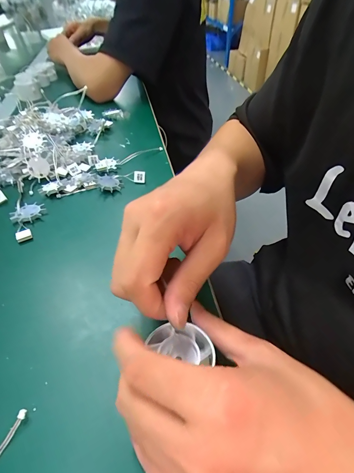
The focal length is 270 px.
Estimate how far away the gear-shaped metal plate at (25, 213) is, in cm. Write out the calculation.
Endpoints: (11, 221), (44, 205)
Actual span ≈ 4.5 cm
Apparent span = √((44 − 11)² + (221 − 205)²) = 37 px
Distance from the camera = focal length × actual span / apparent span = 270 × 4.5 / 37 = 32.8 cm
